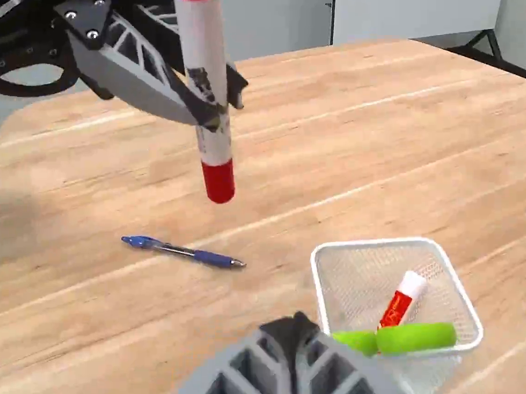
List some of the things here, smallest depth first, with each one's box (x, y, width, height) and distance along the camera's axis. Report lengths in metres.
- green marker: [333, 323, 123, 33], 0.179 m
- red glue stick: [378, 271, 49, 58], 0.325 m

